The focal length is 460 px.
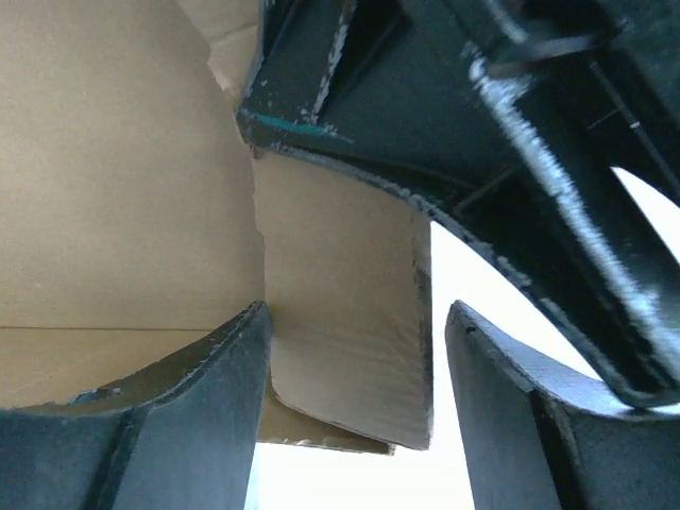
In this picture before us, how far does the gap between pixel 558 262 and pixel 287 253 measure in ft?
0.281

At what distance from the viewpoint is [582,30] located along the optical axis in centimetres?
5.7

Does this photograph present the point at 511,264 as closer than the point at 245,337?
Yes

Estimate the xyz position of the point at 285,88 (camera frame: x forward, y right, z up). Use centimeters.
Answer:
(9.8, -1.1, 3.5)

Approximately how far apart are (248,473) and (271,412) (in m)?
0.043

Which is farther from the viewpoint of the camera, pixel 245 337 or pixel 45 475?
pixel 245 337

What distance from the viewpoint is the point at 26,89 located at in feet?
0.568

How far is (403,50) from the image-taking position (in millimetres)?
76

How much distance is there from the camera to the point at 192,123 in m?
0.165

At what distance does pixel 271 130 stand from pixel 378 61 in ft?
0.110

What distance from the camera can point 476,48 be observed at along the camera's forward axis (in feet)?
0.190

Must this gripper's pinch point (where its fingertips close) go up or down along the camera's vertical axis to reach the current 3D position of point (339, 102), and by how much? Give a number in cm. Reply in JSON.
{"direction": "up", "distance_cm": 4.7}

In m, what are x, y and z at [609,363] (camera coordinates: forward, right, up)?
(0.062, 0.037, -0.015)

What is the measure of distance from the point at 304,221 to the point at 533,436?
0.263 feet

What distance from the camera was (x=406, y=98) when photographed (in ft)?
0.261

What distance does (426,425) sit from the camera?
0.136 metres

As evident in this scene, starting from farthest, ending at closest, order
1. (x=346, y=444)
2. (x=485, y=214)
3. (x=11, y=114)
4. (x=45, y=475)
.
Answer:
(x=11, y=114) > (x=346, y=444) > (x=485, y=214) > (x=45, y=475)

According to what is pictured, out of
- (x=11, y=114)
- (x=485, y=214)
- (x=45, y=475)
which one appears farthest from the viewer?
(x=11, y=114)

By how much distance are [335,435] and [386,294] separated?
5.9 cm

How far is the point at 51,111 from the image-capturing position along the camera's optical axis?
17.5 cm

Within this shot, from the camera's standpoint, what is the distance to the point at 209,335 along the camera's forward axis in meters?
0.110

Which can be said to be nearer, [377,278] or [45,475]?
[45,475]

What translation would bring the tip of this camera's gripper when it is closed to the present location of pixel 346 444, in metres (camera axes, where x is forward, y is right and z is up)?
(0.002, -0.003, -0.046)

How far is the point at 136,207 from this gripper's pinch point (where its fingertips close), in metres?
0.101

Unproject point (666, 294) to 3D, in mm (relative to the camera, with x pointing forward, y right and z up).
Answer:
(61, 45, -6)

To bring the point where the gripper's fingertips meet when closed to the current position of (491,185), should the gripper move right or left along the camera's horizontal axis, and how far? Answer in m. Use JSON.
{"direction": "right", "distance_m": 0.019}
